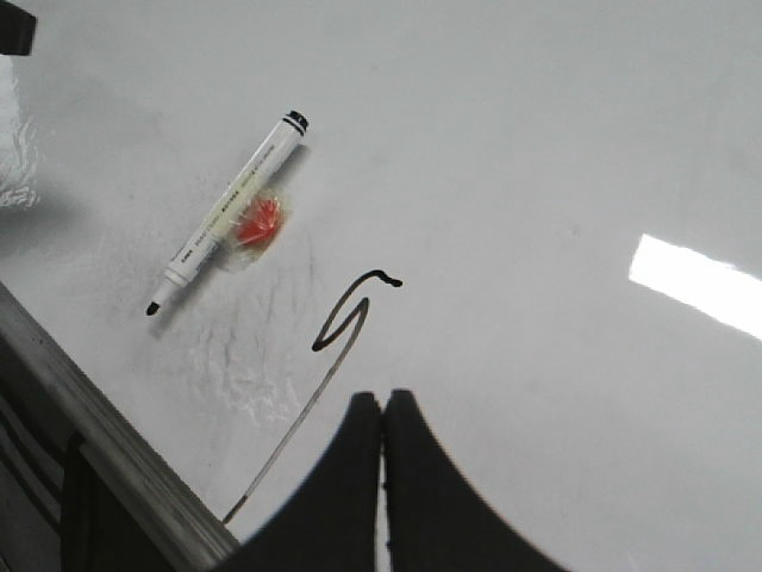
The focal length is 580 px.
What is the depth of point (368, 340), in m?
0.29
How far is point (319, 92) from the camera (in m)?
0.38
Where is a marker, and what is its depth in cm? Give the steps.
Location: (287, 134)
Edges: (147, 314), (301, 115)
Apparent size = √((301 - 147)² + (314 - 115)²) = 252 px
True size ≈ 14.5 cm
Depth = focal length × true size / apparent size = 580 × 14.5 / 252 = 33.4 cm
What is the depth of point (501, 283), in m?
0.28
